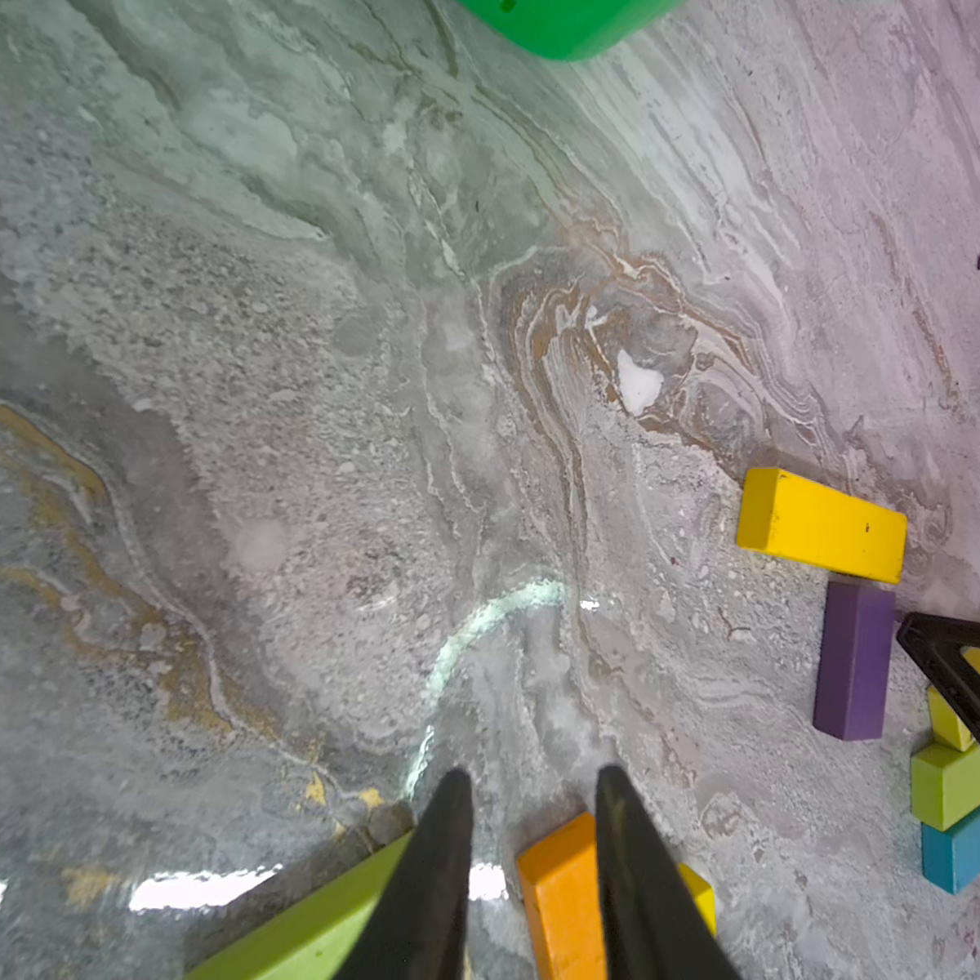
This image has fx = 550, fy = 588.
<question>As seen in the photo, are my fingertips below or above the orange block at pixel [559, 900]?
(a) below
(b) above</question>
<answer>(b)</answer>
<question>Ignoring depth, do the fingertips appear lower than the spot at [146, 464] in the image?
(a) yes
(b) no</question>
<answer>(a)</answer>
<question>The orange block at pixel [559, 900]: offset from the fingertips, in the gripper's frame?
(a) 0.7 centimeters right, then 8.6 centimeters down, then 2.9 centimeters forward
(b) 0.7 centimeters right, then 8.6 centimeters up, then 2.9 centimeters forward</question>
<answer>(a)</answer>
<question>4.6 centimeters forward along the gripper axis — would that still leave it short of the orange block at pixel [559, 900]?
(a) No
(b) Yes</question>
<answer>(a)</answer>
